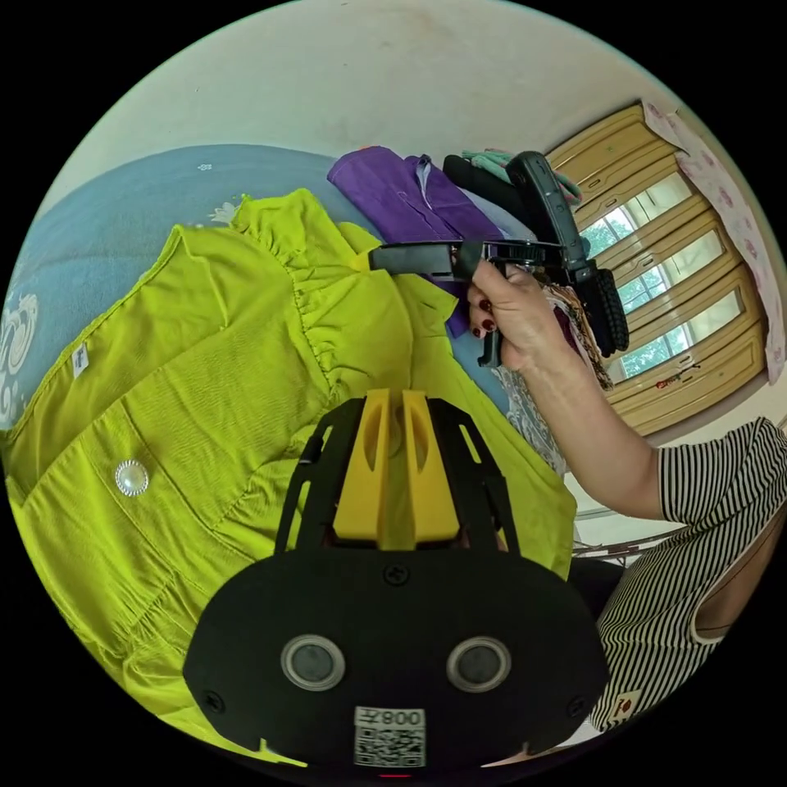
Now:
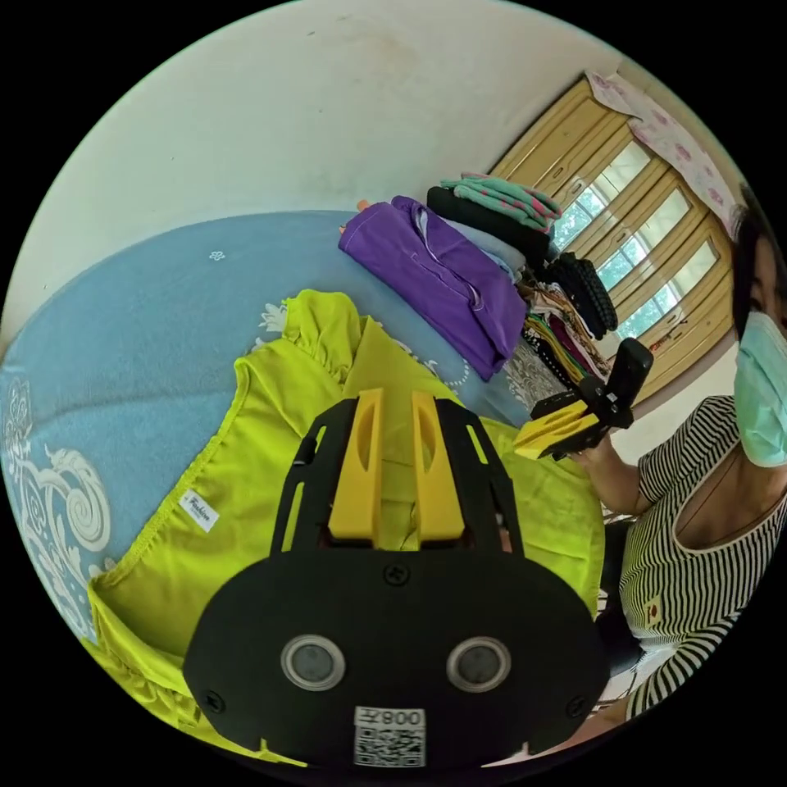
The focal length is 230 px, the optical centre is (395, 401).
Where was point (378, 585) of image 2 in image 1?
on the gripper
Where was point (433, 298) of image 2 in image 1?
[410, 233]
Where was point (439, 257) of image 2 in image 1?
[435, 208]
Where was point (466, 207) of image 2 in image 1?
[481, 177]
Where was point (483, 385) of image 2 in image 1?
[450, 339]
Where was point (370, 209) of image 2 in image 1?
[369, 149]
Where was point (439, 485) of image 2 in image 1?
moved
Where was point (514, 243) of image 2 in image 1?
[526, 221]
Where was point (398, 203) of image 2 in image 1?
[409, 160]
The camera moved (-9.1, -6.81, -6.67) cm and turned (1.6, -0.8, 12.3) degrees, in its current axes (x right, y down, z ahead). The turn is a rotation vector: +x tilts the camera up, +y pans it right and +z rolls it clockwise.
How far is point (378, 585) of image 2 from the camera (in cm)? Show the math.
In image 1: it moves with the camera, so can't triangulate
Depth by eye ~ 4.4 cm
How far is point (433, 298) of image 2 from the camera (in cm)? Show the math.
In image 1: (410, 233)
Lens distortion: too large to triangulate
Depth by eye ~ 36.7 cm
